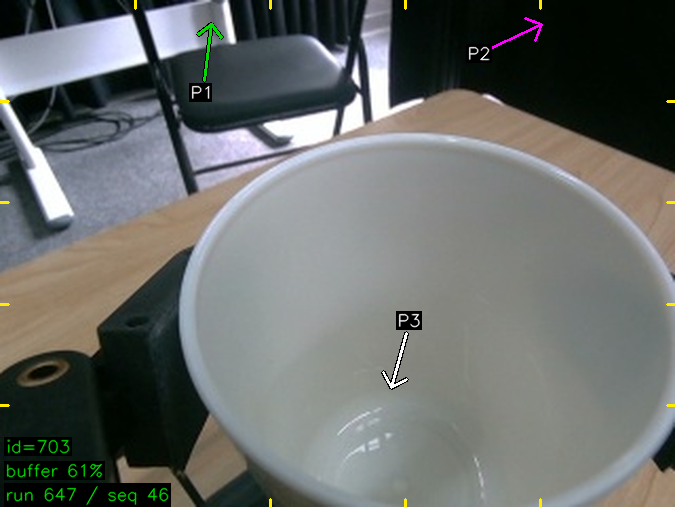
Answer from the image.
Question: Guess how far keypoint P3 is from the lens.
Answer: 13.1 centimeters

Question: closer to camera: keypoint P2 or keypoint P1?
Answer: keypoint P2

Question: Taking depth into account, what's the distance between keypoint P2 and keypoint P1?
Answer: 113.3 centimeters

